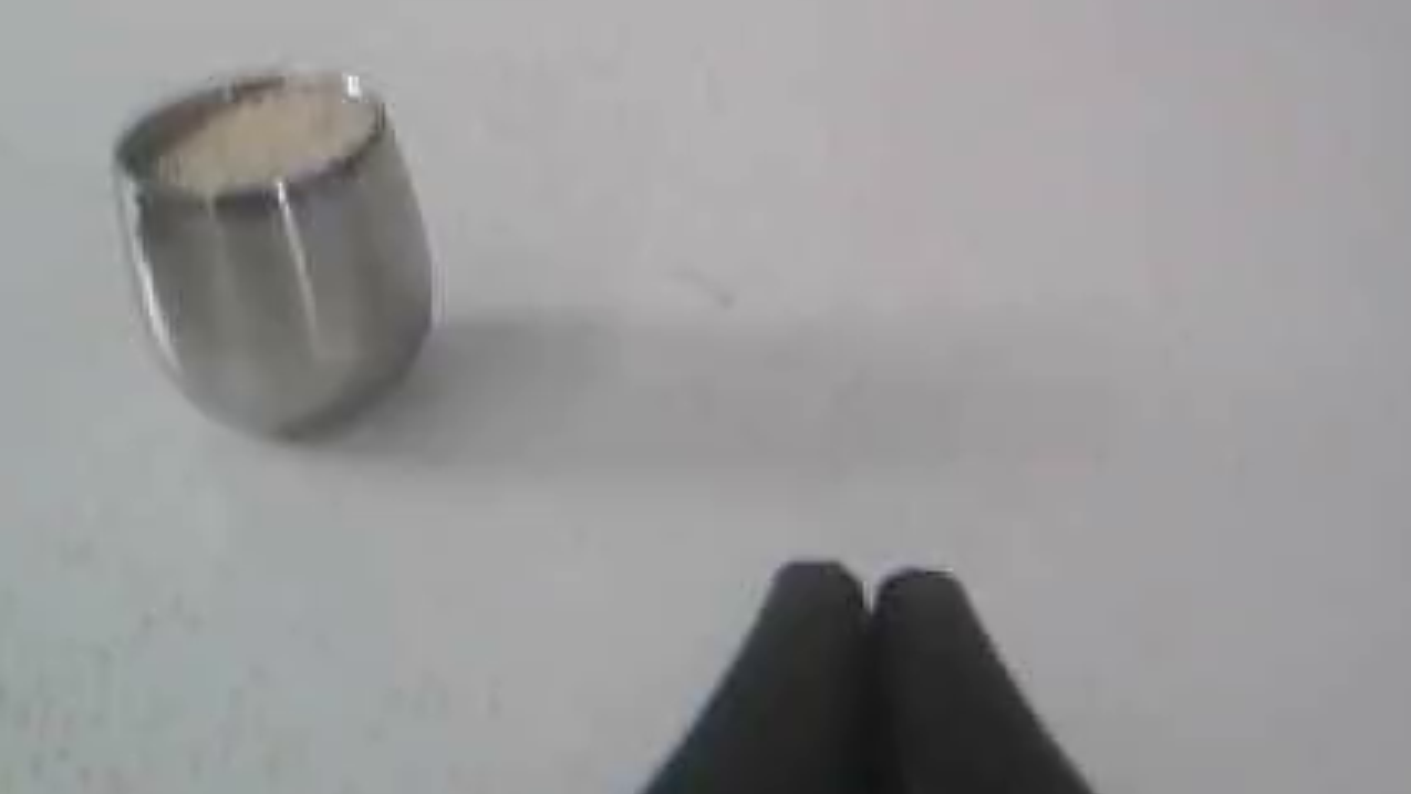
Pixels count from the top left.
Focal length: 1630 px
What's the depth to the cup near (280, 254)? 40.9 centimeters.
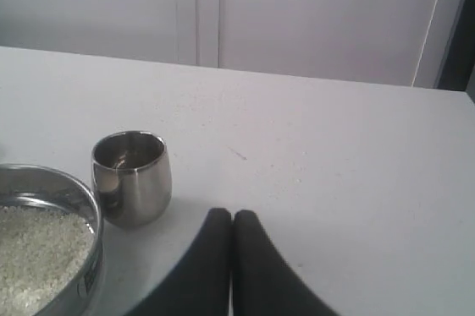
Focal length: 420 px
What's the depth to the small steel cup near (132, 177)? 38.3 centimeters.
